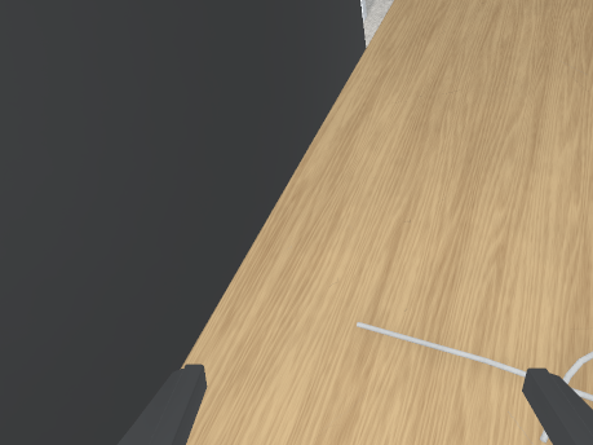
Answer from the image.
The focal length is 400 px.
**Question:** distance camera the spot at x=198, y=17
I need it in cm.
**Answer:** 60.2 cm

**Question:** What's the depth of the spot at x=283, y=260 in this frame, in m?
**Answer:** 0.292 m

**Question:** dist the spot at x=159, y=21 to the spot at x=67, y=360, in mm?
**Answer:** 461 mm

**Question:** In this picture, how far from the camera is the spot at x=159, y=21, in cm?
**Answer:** 54.5 cm

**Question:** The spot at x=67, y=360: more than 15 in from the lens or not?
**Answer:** yes

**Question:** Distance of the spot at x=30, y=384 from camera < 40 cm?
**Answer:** no

